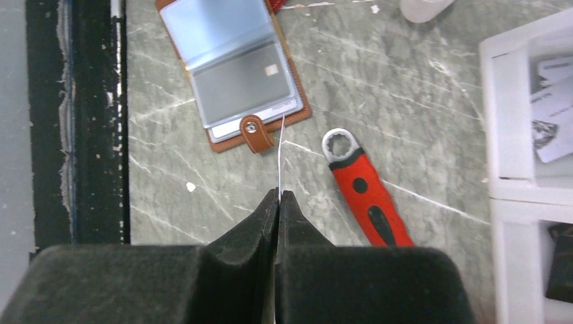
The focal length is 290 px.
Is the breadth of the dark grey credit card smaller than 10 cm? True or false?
True
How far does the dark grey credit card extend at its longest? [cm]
8.6 cm
